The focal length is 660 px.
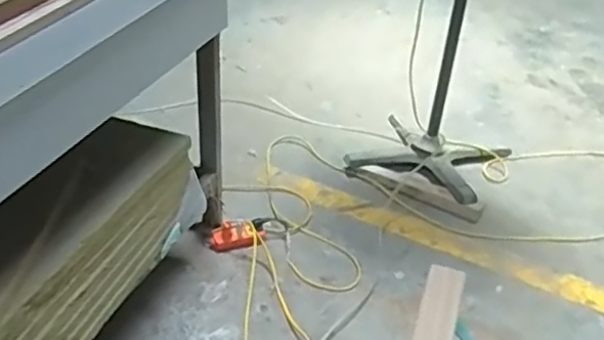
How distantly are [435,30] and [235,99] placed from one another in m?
0.74

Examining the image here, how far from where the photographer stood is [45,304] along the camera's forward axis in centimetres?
124.6

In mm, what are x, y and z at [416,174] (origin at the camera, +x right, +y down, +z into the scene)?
(350, 14, 2138)

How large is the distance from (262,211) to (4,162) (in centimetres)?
110.2

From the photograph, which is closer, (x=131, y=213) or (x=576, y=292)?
(x=131, y=213)

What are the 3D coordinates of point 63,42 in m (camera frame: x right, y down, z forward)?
(-0.443, -0.238, 1.181)

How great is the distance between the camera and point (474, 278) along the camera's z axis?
1895 mm

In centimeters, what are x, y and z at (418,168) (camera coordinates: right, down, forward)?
(35.6, -0.5, 213.7)

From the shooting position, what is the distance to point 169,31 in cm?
130.2

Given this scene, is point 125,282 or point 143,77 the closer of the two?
point 143,77

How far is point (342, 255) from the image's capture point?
6.385ft

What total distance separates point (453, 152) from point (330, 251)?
598mm

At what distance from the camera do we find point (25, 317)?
1.20 metres

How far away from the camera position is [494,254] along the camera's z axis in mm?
1975

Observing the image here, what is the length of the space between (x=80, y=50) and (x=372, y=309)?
1.03 meters

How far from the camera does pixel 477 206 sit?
2090 millimetres

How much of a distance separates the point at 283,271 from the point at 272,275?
4.3cm

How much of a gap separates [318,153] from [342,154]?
0.262ft

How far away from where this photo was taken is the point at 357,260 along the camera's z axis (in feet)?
6.37

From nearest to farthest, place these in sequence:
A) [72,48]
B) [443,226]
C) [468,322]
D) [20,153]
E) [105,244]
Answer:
[20,153], [72,48], [105,244], [468,322], [443,226]

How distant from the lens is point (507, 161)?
228.8cm

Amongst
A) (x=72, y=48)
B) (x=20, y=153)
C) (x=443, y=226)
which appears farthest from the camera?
(x=443, y=226)

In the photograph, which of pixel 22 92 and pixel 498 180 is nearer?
pixel 22 92
